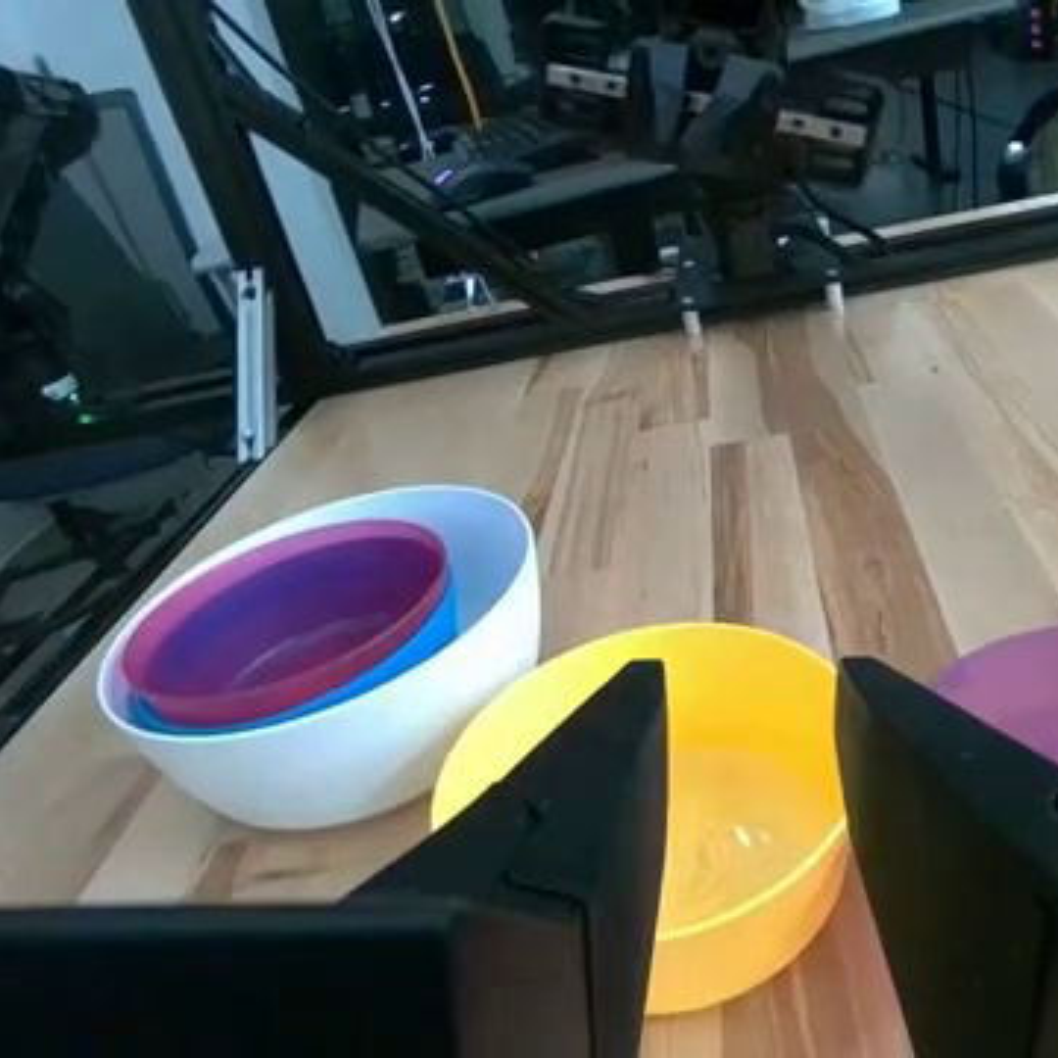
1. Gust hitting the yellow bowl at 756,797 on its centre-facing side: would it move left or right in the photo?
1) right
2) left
1
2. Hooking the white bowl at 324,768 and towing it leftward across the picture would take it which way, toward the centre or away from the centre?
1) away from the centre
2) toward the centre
1
